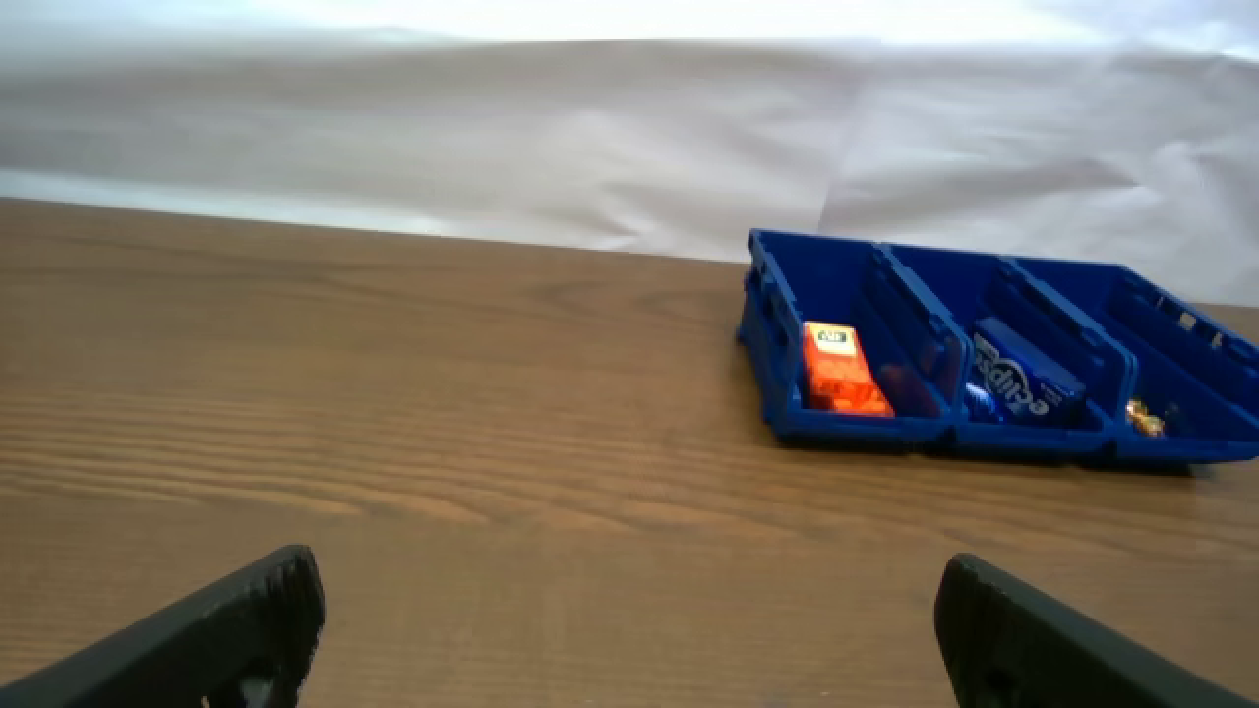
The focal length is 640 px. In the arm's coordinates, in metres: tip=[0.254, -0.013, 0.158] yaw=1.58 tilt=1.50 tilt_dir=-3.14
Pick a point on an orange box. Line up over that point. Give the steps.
Orange box: pixel (846, 392)
Spot straight below the gripper: below the picture
Offset right in the picture ≈ 0.138 m
Offset up in the picture ≈ 0.269 m
Picture right, in the arm's axes = (cos(yaw), sin(yaw)) = (cos(1.58), sin(1.58)) = (-0.009, 1.000)
Picture up, in the arm's axes = (-sin(yaw), cos(yaw)) = (-1.000, -0.009)
Move = offset right × picture right + offset up × picture up = 0.138 × (-0.009, 1.000) + 0.269 × (-1.000, -0.009) = (-0.270, 0.136) m
Goal = tip + move = (0.254, -0.013) + (-0.270, 0.136) = (-0.016, 0.123) m
Distance to move = √((-0.270)² + 0.136²) = 0.302 m
Lined up before the move (within 0.02 m)? 0.302 ≥ 0.02, so no
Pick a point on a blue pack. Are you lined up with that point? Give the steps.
Blue pack: pixel (1033, 390)
Spot straight below the gripper: below the picture
Offset right in the picture ≈ 0.258 m
Offset up in the picture ≈ 0.282 m
Picture right, in the arm's axes = (cos(yaw), sin(yaw)) = (cos(1.58), sin(1.58)) = (-0.009, 1.000)
Picture up, in the arm's axes = (-sin(yaw), cos(yaw)) = (-1.000, -0.009)
Move = offset right × picture right + offset up × picture up = 0.258 × (-0.009, 1.000) + 0.282 × (-1.000, -0.009) = (-0.284, 0.255) m
Goal = tip + move = (0.254, -0.013) + (-0.284, 0.255) = (-0.030, 0.242) m
Distance to move = √((-0.284)² + 0.255²) = 0.382 m
Lined up (within 0.02 m)? 0.382 ≥ 0.02, so no
